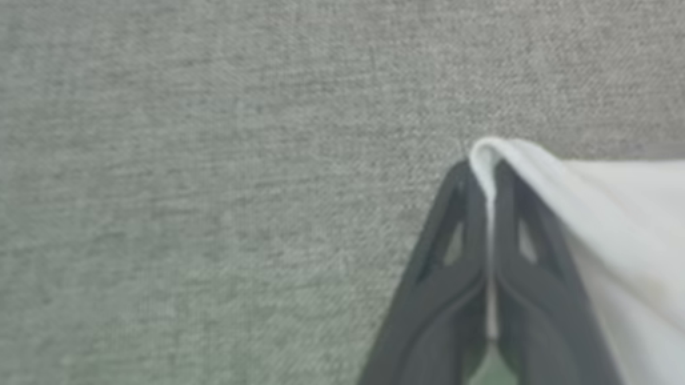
### What's the camera's distance to point [547, 71]?
1) 7.2 inches 2) 4.6 inches
2

### Estimate the camera's range to point [191, 92].
1) 1.9 inches 2) 3.1 inches 3) 8.2 inches 4) 5.0 inches
4

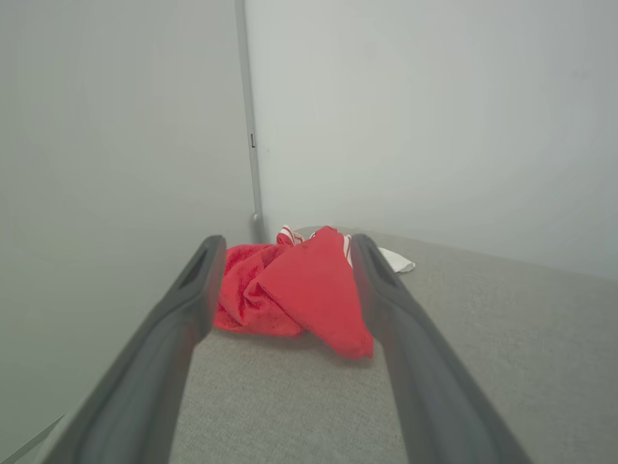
### What's the camera's distance to point [150, 398]?
1) 1.3 inches 2) 2.4 inches
2

### Estimate the camera's range to point [85, 129].
1) 18.6 inches 2) 9.8 inches
1

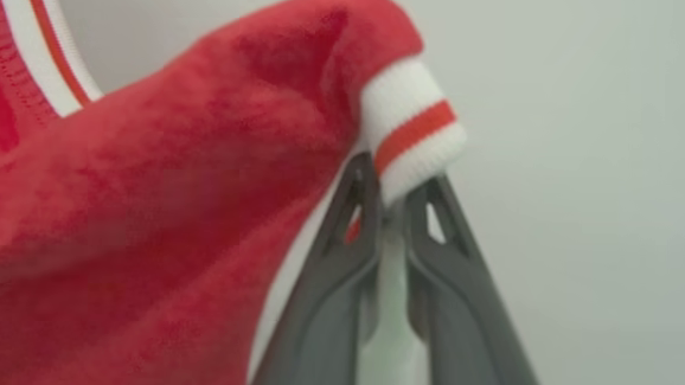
### What's the camera's distance to point [524, 178]?
1) 10.9 inches 2) 35.4 inches 3) 19.7 inches
1

### Estimate the camera's range to point [486, 89].
1) 20.9 inches 2) 2.7 inches 3) 10.6 inches 4) 5.4 inches
3

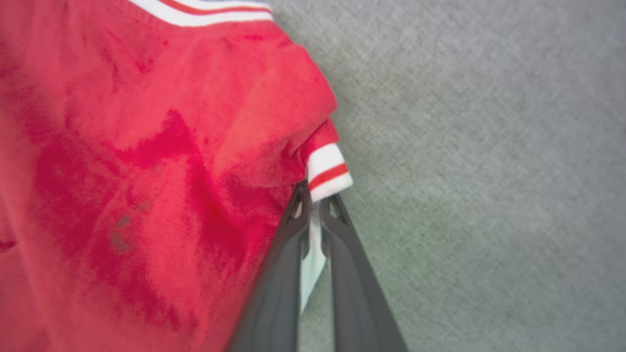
### What's the camera's distance to point [131, 148]?
1) 1.9 inches 2) 4.0 inches
2

### Estimate the camera's range to point [534, 205].
1) 3.9 inches 2) 8.0 inches
1

